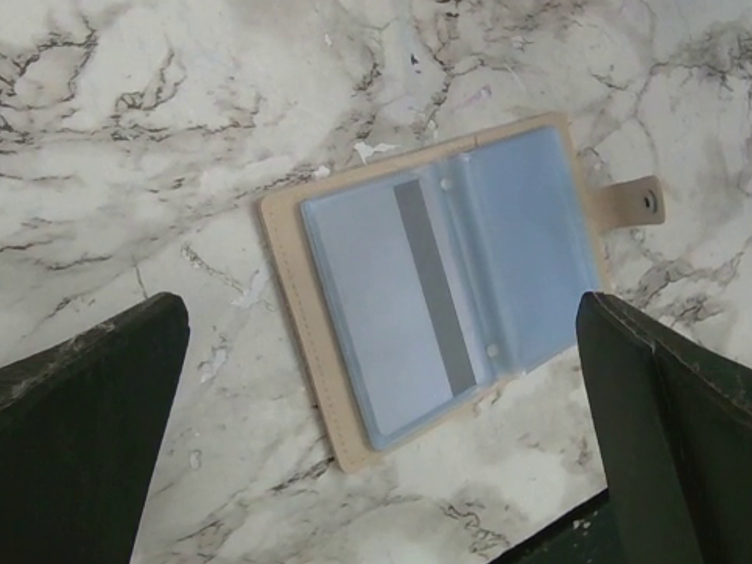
**How far must I translate sideways so my jaws align with the dark strip at (x=432, y=273)?**
13 millimetres right.

**What depth does the camera see the dark strip at (x=432, y=273) at?**
262 millimetres.

